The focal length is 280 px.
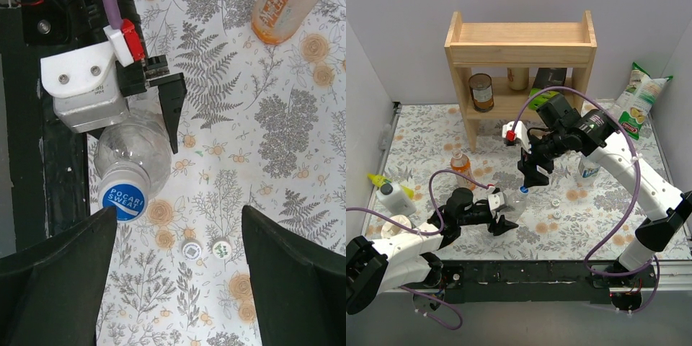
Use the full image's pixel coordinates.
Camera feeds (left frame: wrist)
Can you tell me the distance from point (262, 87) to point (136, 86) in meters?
0.288

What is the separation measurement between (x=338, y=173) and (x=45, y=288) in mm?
432

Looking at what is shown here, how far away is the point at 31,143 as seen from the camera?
1.448ft

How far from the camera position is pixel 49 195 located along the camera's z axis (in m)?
0.447

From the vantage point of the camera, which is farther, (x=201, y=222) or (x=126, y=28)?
(x=201, y=222)

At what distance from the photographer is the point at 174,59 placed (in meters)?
0.414

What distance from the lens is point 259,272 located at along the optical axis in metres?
0.114

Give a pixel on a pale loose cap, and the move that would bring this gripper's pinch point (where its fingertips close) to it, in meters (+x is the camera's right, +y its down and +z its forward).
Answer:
[191,249], offset (0.025, 0.093, 0.270)

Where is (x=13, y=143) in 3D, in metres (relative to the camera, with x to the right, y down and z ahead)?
(-0.248, -0.046, 0.444)

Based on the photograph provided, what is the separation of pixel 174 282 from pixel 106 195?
0.318 metres

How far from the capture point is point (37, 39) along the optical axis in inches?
16.86

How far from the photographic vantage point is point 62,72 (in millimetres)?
173

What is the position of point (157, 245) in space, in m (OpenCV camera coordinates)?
(-0.024, 0.112, 0.436)

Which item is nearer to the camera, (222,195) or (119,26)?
(119,26)

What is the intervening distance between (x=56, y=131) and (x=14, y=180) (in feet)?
0.339

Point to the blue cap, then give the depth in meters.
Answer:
[123,199], 0.165 meters

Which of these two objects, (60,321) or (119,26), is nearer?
(60,321)

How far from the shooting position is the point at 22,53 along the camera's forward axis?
1.422 ft

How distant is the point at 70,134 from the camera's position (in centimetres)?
43.5
